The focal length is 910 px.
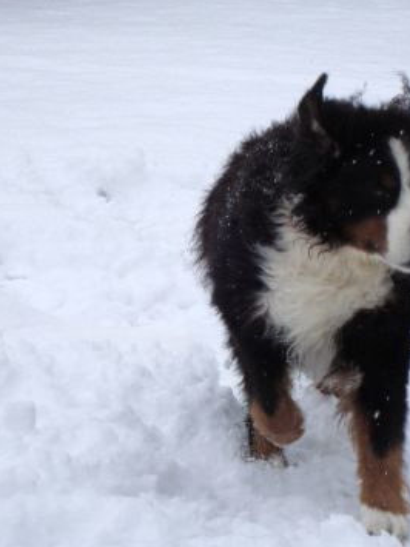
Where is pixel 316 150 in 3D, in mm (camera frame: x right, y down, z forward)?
(375, -413, 3044)

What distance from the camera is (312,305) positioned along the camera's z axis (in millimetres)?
3218

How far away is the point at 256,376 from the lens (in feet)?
11.4

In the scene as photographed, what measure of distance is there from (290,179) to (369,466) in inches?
41.5

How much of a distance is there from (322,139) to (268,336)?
789mm

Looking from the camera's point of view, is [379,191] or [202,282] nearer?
[379,191]

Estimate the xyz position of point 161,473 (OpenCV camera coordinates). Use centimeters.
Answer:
(-16, 72, 327)

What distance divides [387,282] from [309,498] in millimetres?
861

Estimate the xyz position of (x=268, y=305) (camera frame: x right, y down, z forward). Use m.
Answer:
(0.23, 0.12, 3.31)

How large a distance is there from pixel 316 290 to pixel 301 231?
8.4 inches

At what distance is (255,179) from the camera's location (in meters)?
3.34

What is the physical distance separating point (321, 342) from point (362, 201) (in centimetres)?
58

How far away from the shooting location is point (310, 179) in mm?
3089

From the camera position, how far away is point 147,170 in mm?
6497

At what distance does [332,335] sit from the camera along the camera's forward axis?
3.27 metres

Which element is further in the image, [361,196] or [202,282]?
[202,282]

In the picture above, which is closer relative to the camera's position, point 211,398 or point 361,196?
point 361,196

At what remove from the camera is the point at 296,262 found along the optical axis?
10.5 ft

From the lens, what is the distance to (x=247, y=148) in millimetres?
3760

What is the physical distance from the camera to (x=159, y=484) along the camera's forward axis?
3.22 m

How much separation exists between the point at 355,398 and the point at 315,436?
2.04 ft
